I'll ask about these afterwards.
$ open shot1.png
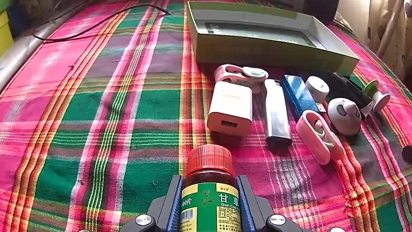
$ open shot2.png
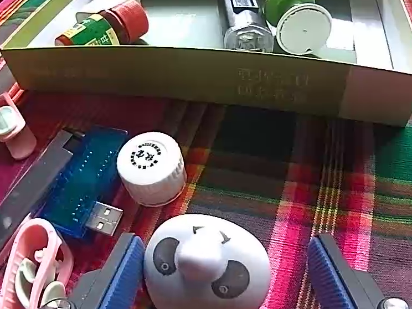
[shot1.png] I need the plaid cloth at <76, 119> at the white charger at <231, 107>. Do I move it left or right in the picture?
right
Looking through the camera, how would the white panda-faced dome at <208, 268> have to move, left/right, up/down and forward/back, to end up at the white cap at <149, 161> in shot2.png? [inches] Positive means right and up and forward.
-1.0, +1.2, +1.7
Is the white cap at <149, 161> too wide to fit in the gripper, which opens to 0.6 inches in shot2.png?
yes
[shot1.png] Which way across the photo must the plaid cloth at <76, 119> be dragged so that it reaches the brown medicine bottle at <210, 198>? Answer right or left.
right
